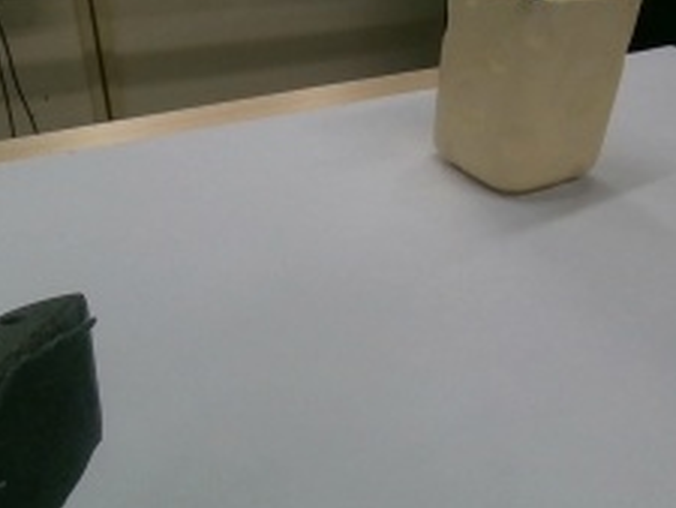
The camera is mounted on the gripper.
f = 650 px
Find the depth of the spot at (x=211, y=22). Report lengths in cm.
154.3

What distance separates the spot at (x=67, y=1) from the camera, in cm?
134.5

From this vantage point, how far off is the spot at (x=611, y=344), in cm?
26.8

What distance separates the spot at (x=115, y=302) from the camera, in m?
0.282

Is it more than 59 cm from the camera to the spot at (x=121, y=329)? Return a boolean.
false

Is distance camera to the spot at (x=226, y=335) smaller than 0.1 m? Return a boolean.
false

